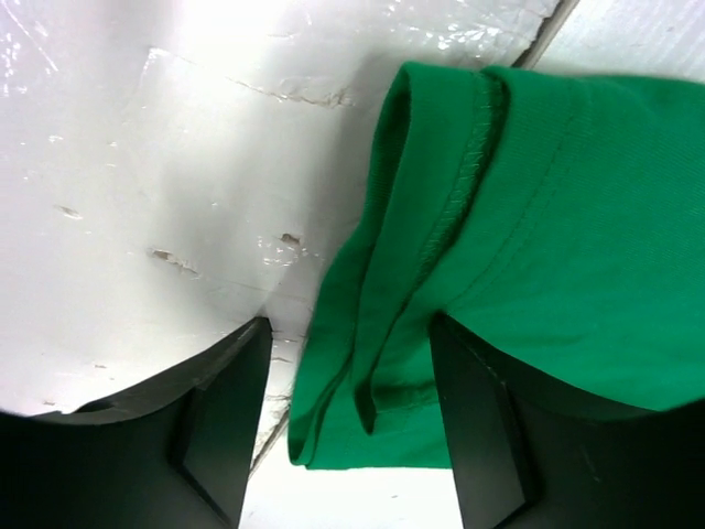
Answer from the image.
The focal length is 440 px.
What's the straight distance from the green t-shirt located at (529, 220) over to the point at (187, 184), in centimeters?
about 8.9cm
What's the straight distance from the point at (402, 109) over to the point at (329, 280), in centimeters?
about 5.5cm
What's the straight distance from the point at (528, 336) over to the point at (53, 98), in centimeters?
about 15.5cm
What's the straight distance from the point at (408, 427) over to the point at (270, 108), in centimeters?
about 13.9cm
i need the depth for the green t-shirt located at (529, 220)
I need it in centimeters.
about 11.5cm
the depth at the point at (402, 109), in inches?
about 3.7in
